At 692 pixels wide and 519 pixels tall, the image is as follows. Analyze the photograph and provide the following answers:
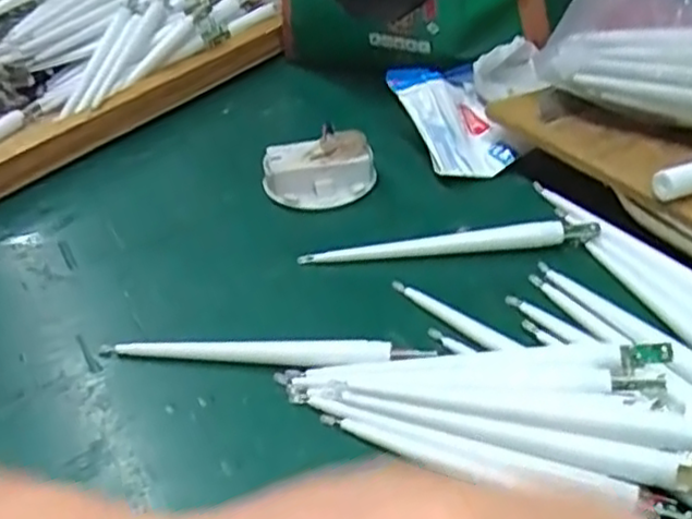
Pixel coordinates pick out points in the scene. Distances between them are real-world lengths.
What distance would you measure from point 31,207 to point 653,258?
0.335 m

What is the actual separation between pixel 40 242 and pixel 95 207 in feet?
0.130

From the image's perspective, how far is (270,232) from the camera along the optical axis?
15.56 inches

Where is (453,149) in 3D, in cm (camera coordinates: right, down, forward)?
(6.1, -6.2, 42.5)

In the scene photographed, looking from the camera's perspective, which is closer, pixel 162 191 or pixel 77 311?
pixel 77 311

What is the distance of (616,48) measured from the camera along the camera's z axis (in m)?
0.371

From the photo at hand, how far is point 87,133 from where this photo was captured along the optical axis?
18.43 inches

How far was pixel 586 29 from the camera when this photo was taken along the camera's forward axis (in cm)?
38.8

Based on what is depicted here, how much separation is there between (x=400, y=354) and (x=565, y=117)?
18.3cm

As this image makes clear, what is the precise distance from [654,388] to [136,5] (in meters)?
0.450

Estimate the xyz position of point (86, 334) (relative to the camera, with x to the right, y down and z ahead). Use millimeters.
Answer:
(-118, 34, 336)

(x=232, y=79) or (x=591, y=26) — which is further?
(x=232, y=79)

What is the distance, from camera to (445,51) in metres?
0.513

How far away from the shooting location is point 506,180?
418 millimetres

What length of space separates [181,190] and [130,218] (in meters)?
0.038

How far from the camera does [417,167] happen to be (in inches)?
16.88

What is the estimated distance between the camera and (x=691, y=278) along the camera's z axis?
0.330m

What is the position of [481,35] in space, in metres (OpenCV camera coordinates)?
(0.091, -0.151, 0.504)

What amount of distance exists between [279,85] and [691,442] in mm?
396

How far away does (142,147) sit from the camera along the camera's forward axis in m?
0.487

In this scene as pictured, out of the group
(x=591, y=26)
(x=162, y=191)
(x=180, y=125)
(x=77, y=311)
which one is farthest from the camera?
(x=180, y=125)

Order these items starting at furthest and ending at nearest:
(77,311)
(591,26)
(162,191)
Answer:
1. (162,191)
2. (591,26)
3. (77,311)

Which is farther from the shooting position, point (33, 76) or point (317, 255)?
point (33, 76)
